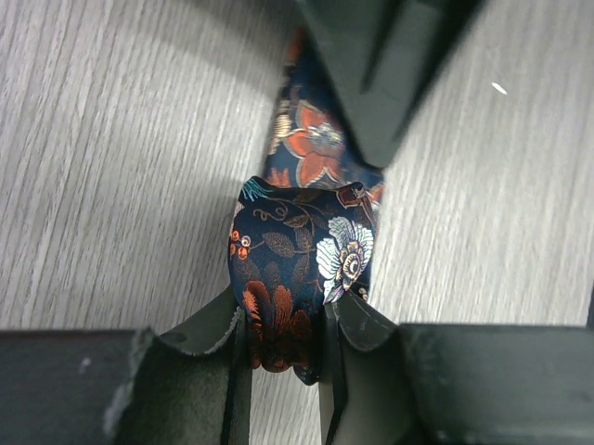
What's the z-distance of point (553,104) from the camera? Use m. I'd estimate 0.207 m.
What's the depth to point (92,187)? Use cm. I'd say 14.1 cm.
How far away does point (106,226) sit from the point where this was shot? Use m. About 0.142 m from the camera.
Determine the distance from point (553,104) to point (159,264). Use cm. The distance is about 22.8 cm.
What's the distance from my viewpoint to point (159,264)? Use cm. Maybe 14.8 cm.
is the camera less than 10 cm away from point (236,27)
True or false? False.
